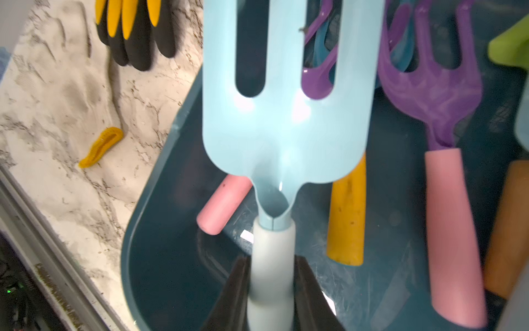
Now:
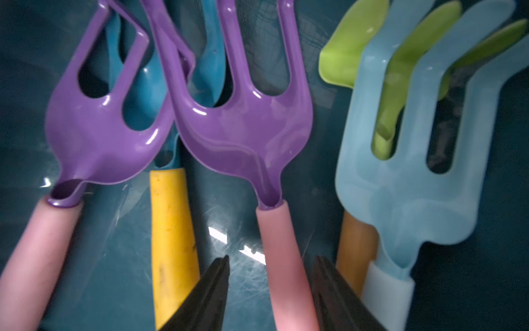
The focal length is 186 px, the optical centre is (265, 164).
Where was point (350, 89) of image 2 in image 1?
[523, 70]
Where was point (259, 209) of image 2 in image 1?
[433, 153]
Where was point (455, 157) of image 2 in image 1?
out of view
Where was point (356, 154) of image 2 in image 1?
out of view
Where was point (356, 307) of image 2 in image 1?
on the gripper
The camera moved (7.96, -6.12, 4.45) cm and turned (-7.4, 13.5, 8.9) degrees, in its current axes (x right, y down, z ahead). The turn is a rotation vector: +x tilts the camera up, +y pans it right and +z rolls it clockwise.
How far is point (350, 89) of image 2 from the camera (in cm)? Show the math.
Match in image 1: (523, 70)
Lens distortion: small, but non-square pixels can throw off triangulation
Estimated depth: about 10.5 cm
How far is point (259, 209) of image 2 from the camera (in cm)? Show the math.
Match in image 1: (433, 153)
Lens distortion: small
Without the rotation = (433, 153) rotated by (7.4, -13.5, -8.9) degrees = (364, 113)
Parallax in x = 364 - 259 = 105 px
Pixels from centre = 364 - 265 = 99 px
Depth = (focal length * move right - pixels from centre * move ahead) / parallax = (186 * 7.96 - 99 * 4.45) / 105 = (1480.56 - 440.55) / 105 = 1040.01 / 105 = 9.9 cm
